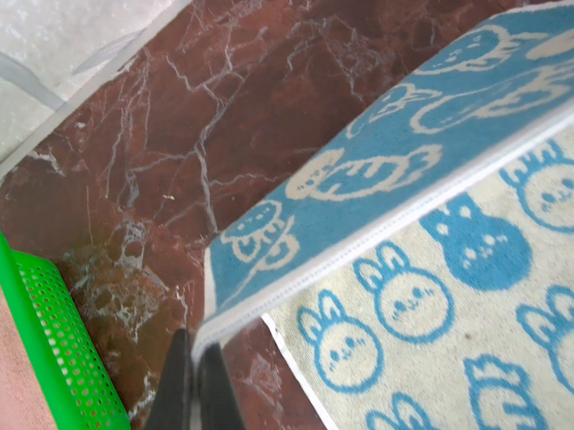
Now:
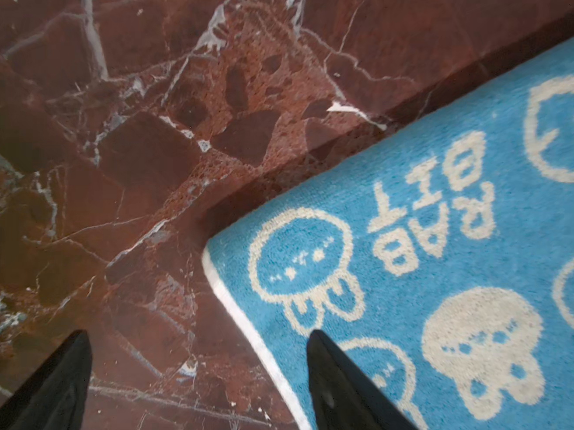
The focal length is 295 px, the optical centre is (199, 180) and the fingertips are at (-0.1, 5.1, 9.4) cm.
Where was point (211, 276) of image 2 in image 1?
[286, 354]
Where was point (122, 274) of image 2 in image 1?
[227, 355]
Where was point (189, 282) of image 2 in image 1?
[273, 359]
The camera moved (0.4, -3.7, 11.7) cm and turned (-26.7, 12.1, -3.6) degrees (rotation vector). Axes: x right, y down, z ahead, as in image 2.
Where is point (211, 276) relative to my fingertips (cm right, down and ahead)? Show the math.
Match in image 1: (286, 354)
Lens distortion: small, but non-square pixels can throw off triangulation
Depth by eye ≈ 14.3 cm
Right of the camera ≈ 0.6 cm
Down from the camera ≈ 4.3 cm
From the fingertips = (right, down, depth) - fingertips = (0.6, 4.3, 14.3) - (-0.1, 5.1, 9.4) = (0.7, -0.8, 4.9) cm
Is that point where the fingertips would close? no
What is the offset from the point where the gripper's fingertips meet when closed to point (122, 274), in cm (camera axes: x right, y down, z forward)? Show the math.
Match in image 1: (227, 355)
Lens distortion: small, but non-square pixels can throw off triangulation
Depth by eye ≈ 16.1 cm
Right of the camera ≈ -4.2 cm
Down from the camera ≈ 4.8 cm
From the fingertips = (right, down, depth) - fingertips = (-4.2, 4.8, 16.1) - (-0.1, 5.1, 9.4) = (-4.1, -0.3, 6.7) cm
Is that point where the fingertips would close? no
